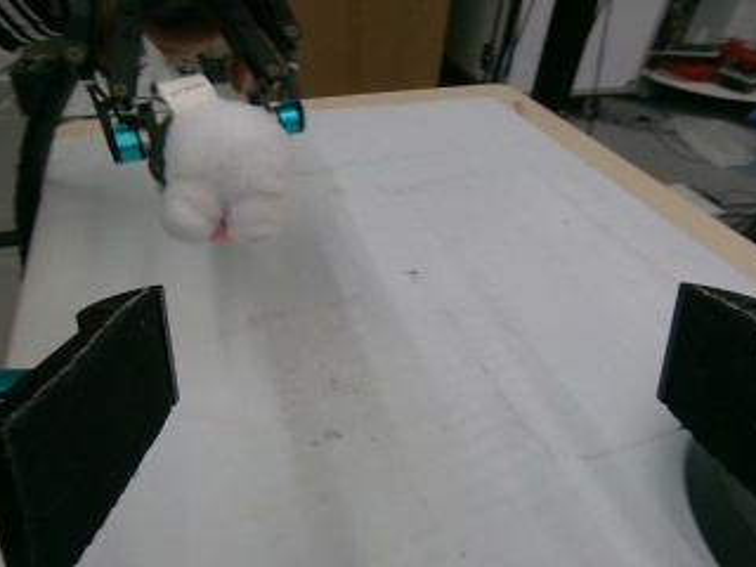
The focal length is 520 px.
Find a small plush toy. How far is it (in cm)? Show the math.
Location: (227, 152)
Edges: (166, 168), (291, 168)
Size in the image = 291 - 166 = 125 px
Physical size ≈ 4.4 cm
Depth = focal length × physical size / size in the image = 520 × 4.4 / 125 = 18.3 cm
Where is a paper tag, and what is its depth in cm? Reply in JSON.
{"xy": [190, 90], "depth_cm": 18.8}
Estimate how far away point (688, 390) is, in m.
0.087
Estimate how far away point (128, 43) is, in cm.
22.6
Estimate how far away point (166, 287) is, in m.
0.349
